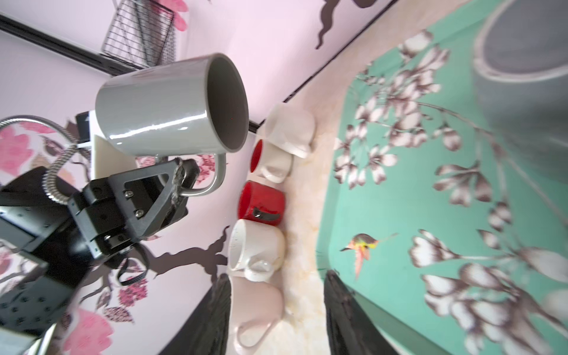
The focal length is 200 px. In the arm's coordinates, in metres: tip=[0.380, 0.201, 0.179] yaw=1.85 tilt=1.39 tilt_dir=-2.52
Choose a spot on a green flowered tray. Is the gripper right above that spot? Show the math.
Green flowered tray: pixel (442, 239)
Spot straight below the gripper: (461, 315)
Offset right in the image ≈ 0.015 m, after correcting for the viewing angle (in raw pixels, the point is left of the landing spot)
Offset up in the image ≈ 0.051 m
Image right, in the arm's axes = (cos(yaw), sin(yaw)) = (cos(1.85), sin(1.85)) = (-0.276, 0.961)
Image up, in the arm's axes = (-sin(yaw), cos(yaw)) = (-0.961, -0.276)
Move = offset right × image right + offset up × image up = 0.015 × (-0.276, 0.961) + 0.051 × (-0.961, -0.276) = (-0.053, 0.000) m
New position = tip + move = (0.380, 0.201) + (-0.053, 0.000) = (0.327, 0.201) m
Distance to move = √((-0.053)² + 0.000²) = 0.053 m
Lined up (within 0.02 m)? 0.053 ≥ 0.02, so no
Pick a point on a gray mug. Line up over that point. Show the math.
Gray mug: pixel (174, 109)
Spot straight below the gripper: (461, 315)
Offset right in the image ≈ -0.024 m
Offset up in the image ≈ 0.111 m
Image right, in the arm's axes = (cos(yaw), sin(yaw)) = (cos(1.85), sin(1.85)) = (-0.276, 0.961)
Image up, in the arm's axes = (-sin(yaw), cos(yaw)) = (-0.961, -0.276)
Move = offset right × image right + offset up × image up = -0.024 × (-0.276, 0.961) + 0.111 × (-0.961, -0.276) = (-0.100, -0.054) m
New position = tip + move = (0.380, 0.201) + (-0.100, -0.054) = (0.280, 0.147) m
Distance to move = √((-0.100)² + (-0.054)²) = 0.114 m
Lined up before the move (within 0.02 m)? 0.114 ≥ 0.02, so no
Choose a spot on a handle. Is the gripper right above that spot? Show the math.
Handle: pixel (251, 324)
Spot straight below the gripper: (461, 315)
Offset right in the image ≈ -0.269 m
Offset up in the image ≈ 0.014 m, after correcting for the viewing angle (in raw pixels, the point is below the landing spot)
Image right, in the arm's axes = (cos(yaw), sin(yaw)) = (cos(1.85), sin(1.85)) = (-0.276, 0.961)
Image up, in the arm's axes = (-sin(yaw), cos(yaw)) = (-0.961, -0.276)
Move = offset right × image right + offset up × image up = -0.269 × (-0.276, 0.961) + 0.014 × (-0.961, -0.276) = (0.061, -0.262) m
New position = tip + move = (0.380, 0.201) + (0.061, -0.262) = (0.441, -0.061) m
Distance to move = √(0.061² + (-0.262)²) = 0.269 m
Lined up (within 0.02 m)? 0.269 ≥ 0.02, so no
